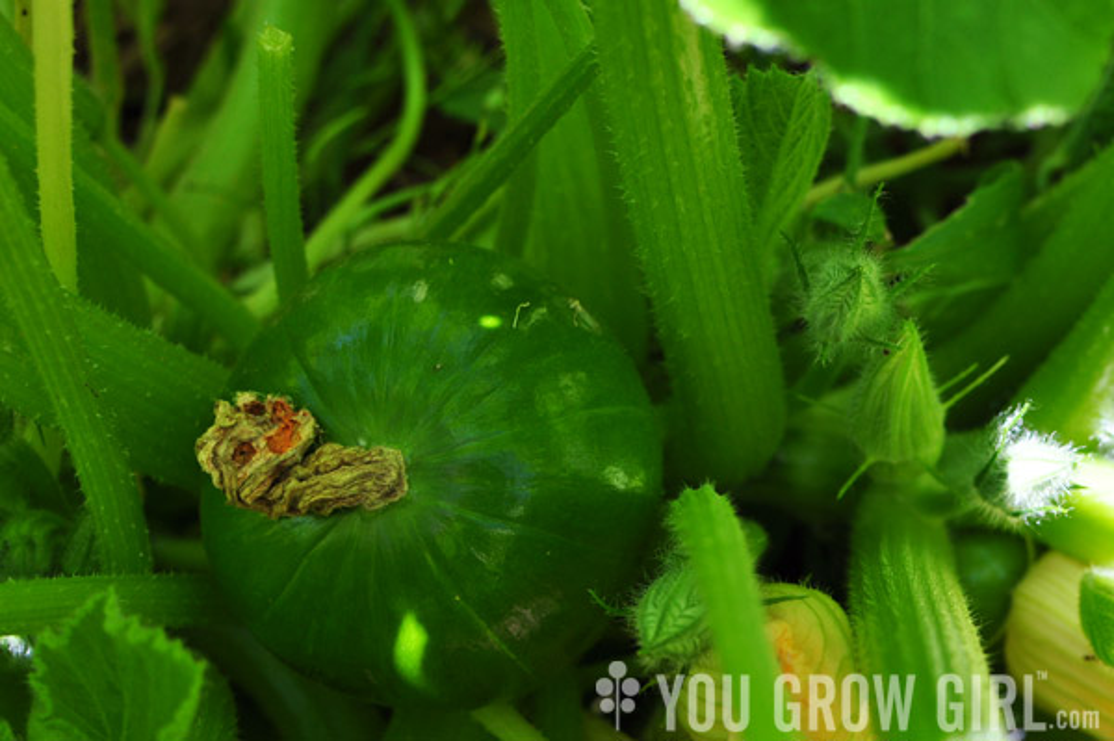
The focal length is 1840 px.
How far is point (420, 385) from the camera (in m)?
0.402
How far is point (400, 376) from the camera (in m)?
0.402
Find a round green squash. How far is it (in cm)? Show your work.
Location: (472, 480)
Opposite edges: (394, 702), (498, 257)
Apparent size = sqrt((498 - 394)^2 + (702 - 257)^2) = 457 px
Actual size: about 10.1 cm
Depth = focal length * actual size / apparent size = 1840 * 10.1 / 457 = 40.7 cm
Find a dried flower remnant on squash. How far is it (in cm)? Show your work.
Location: (292, 461)
Opposite edges: (201, 437), (405, 493)
Apparent size = sqrt((405 - 201)^2 + (493 - 437)^2) = 212 px
Actual size: about 4.5 cm
Depth = focal length * actual size / apparent size = 1840 * 4.5 / 212 = 39.1 cm
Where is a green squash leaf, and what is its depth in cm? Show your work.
Location: (780, 143)
Opposite edges: (773, 251), (782, 71)
Apparent size = sqrt((782 - 773)^2 + (251 - 71)^2) = 180 px
Actual size: about 4.3 cm
Depth = focal length * actual size / apparent size = 1840 * 4.3 / 180 = 44.0 cm
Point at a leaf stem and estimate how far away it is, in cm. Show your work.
Location: (281, 160)
Opposite edges: (273, 26), (288, 301)
Apparent size = sqrt((288 - 273)^2 + (301 - 26)^2) = 275 px
Actual size: about 6.6 cm
Depth = focal length * actual size / apparent size = 1840 * 6.6 / 275 = 44.2 cm
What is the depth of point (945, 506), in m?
0.459
